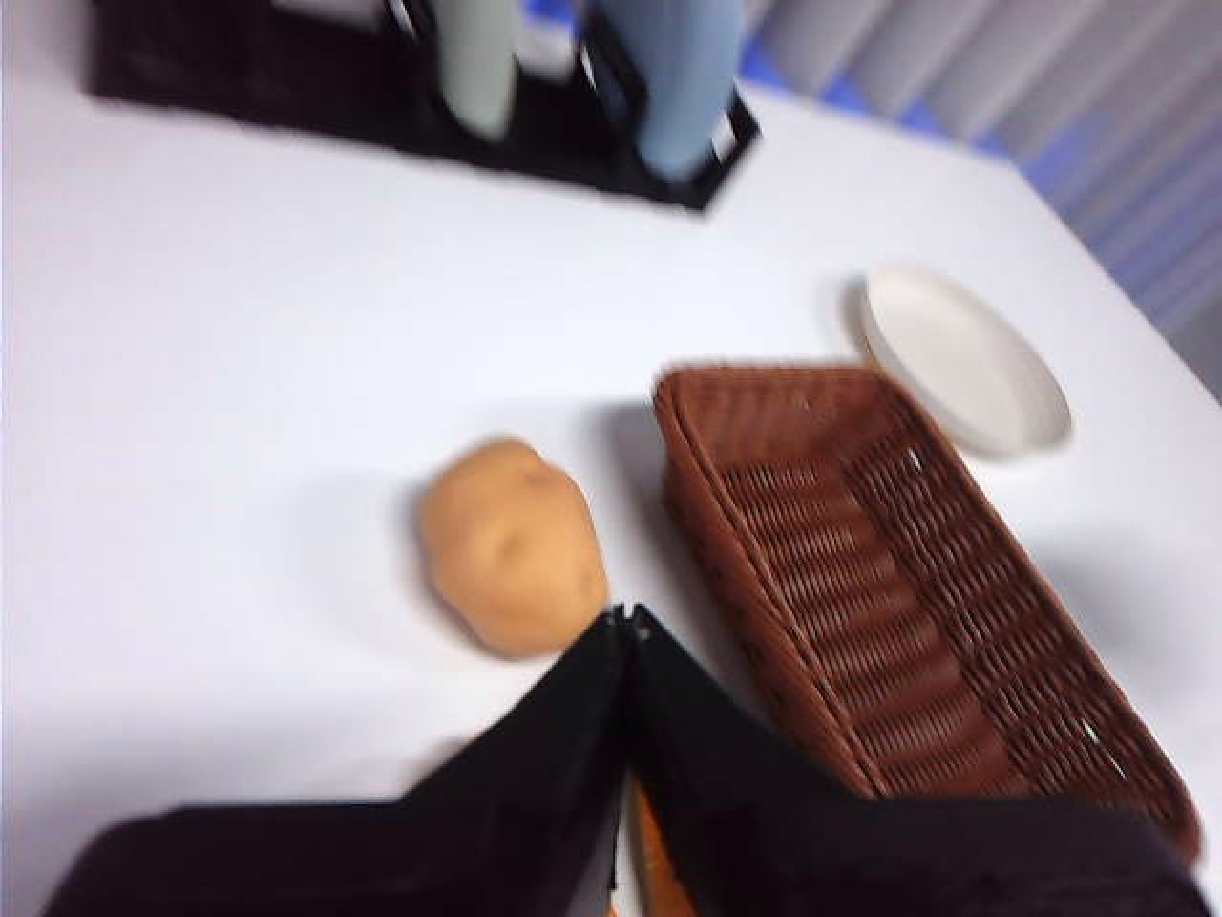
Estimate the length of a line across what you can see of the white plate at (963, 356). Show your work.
Real size ~ 19.5 cm
Edges: (867, 272), (1049, 450)
Size in pixels = sqrt((1049 - 867)**2 + (450 - 272)**2) = 255 px
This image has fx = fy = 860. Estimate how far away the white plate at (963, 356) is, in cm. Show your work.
Depth = focal length * real size / size in pixels = 860 * 19.5 / 255 = 65.8 cm
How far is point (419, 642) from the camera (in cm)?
34.3
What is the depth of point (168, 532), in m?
0.322
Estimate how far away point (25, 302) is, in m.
0.351
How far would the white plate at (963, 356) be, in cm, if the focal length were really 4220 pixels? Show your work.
Depth = focal length * real size / size in pixels = 4220 * 19.5 / 255 = 322.7 cm
